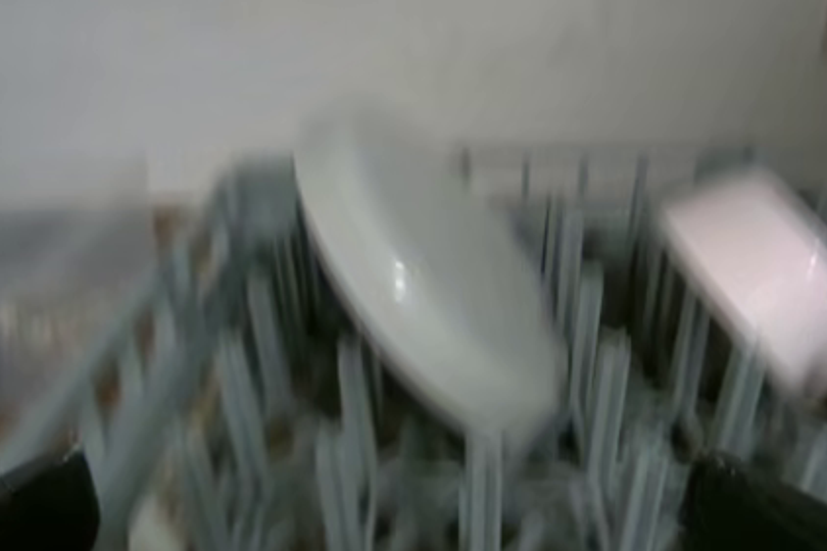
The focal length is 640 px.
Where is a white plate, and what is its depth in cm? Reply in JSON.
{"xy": [428, 267], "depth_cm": 25.1}
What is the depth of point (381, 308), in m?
0.235
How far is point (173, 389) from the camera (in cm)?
31.9
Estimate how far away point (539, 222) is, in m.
0.433
